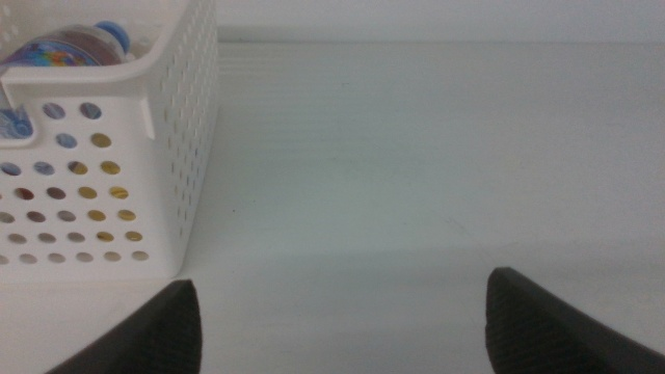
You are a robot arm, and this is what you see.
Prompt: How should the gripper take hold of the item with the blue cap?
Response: Gently around its body, without squeezing hard.

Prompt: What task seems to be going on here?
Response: Probably moving items into or out of a container.

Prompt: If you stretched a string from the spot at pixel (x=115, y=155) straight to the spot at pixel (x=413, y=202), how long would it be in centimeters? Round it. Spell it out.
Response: Twenty-one centimetres.

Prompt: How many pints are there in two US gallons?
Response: There are 16 pints in two US gallons.

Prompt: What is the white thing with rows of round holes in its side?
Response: It is a white plastic basket.

